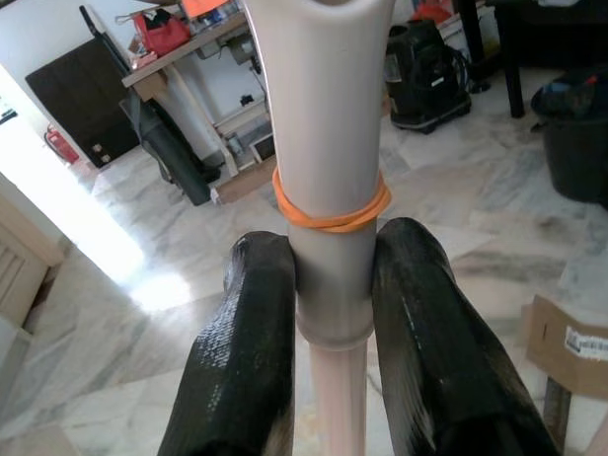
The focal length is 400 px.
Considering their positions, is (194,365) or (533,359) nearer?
(194,365)

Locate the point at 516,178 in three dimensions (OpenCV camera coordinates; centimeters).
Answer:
(66.7, -15.6, 125.5)

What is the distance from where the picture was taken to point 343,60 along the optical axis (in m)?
0.064

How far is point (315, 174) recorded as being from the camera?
7.5cm

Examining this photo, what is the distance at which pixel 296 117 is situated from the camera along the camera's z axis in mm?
70

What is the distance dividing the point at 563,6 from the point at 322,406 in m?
1.330

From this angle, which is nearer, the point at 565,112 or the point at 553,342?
the point at 553,342

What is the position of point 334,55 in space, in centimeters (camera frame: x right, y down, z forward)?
(0.5, -2.7, 6.3)

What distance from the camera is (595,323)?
849mm

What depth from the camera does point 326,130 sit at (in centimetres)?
7.0

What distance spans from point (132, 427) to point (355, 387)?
126.0 cm

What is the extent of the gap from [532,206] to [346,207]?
1.244 metres

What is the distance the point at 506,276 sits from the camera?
3.304ft

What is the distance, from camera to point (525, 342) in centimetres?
79.5

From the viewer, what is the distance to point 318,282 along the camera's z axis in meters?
0.093

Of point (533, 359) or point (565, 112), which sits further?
point (565, 112)

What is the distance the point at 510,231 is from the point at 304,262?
116.5 cm
